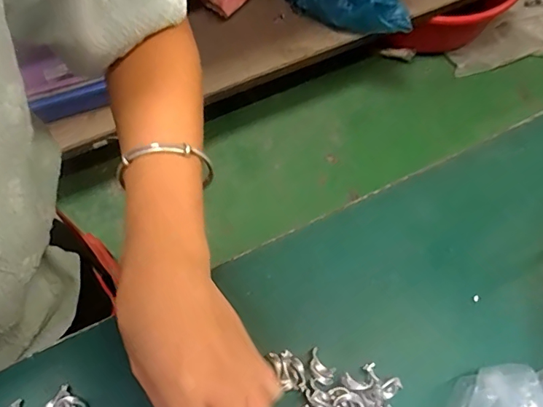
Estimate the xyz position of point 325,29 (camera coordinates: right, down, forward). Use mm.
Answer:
(114, -387, 1106)

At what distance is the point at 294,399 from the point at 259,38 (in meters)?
1.029

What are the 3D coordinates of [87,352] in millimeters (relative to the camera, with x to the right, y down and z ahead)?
(-116, 94, 276)

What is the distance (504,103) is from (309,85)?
0.514 meters

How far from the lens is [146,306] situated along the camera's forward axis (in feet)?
0.758

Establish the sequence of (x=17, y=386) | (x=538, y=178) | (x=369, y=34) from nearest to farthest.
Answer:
(x=17, y=386) < (x=538, y=178) < (x=369, y=34)

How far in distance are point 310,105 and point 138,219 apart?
42.02 inches

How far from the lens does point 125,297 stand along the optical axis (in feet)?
0.781

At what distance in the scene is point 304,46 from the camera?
1.106 metres

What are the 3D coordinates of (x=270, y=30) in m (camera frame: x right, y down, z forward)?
(-0.008, -0.410, 1.164)

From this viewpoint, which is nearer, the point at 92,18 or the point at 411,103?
the point at 92,18

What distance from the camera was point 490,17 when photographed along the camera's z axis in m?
1.300

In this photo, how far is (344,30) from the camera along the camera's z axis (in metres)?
1.088

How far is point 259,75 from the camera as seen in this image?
3.655ft

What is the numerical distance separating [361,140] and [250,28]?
40.6 centimetres

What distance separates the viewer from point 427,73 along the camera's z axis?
1.349 metres

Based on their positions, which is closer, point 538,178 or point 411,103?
point 538,178

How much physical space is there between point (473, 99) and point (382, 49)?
27.5 centimetres

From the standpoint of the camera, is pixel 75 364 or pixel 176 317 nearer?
pixel 176 317

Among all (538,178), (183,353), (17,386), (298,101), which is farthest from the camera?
(298,101)

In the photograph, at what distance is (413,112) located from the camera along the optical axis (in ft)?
4.338

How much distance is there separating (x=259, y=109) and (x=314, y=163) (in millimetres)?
198

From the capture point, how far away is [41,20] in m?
0.265
